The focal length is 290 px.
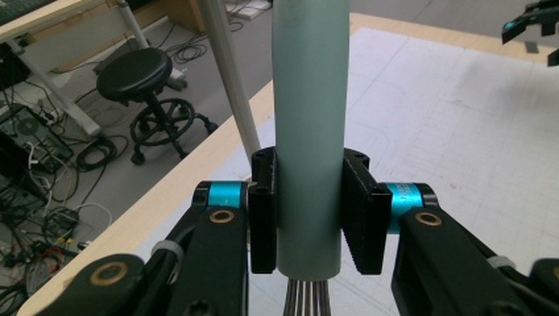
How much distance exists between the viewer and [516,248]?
0.361 m

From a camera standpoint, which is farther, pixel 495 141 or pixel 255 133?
pixel 495 141

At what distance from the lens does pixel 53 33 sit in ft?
4.977

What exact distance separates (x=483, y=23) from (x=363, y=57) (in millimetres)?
1773

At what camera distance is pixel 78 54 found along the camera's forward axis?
1.650 m

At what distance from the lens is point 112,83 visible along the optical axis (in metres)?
1.117

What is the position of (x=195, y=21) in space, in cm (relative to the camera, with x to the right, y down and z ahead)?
(-64.1, -104.4, 217.5)

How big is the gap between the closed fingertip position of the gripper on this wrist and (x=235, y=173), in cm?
39.1

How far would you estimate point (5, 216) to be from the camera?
1.221 meters

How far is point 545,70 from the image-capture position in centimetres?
56.1

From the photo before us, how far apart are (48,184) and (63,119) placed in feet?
1.788

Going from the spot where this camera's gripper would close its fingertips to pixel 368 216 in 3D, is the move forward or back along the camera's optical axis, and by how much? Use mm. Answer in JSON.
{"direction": "back", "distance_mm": 38}

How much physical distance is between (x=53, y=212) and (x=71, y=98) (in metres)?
0.998

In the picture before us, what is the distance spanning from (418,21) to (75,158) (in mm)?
2304

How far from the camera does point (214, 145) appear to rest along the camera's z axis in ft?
1.840

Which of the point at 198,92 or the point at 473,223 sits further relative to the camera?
the point at 198,92

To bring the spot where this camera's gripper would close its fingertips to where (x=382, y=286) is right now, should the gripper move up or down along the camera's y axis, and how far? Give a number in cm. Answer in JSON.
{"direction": "down", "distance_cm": 15.1}

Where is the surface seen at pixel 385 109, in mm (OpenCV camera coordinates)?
(203, -92, 547)

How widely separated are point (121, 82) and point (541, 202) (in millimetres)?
1272

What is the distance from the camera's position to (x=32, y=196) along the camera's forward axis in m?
1.293

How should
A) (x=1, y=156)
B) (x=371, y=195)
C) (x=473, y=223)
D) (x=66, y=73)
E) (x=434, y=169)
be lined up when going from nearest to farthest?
(x=371, y=195) < (x=473, y=223) < (x=434, y=169) < (x=1, y=156) < (x=66, y=73)

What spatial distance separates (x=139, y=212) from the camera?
0.487 meters

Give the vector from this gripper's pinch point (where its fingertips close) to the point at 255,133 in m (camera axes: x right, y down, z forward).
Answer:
(-0.036, -0.034, 0.198)

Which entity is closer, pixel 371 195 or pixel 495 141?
pixel 371 195

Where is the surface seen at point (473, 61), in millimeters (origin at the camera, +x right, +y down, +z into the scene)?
(414, -207, 605)

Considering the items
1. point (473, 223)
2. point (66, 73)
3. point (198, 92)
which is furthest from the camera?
point (66, 73)

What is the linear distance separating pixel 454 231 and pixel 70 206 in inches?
64.45
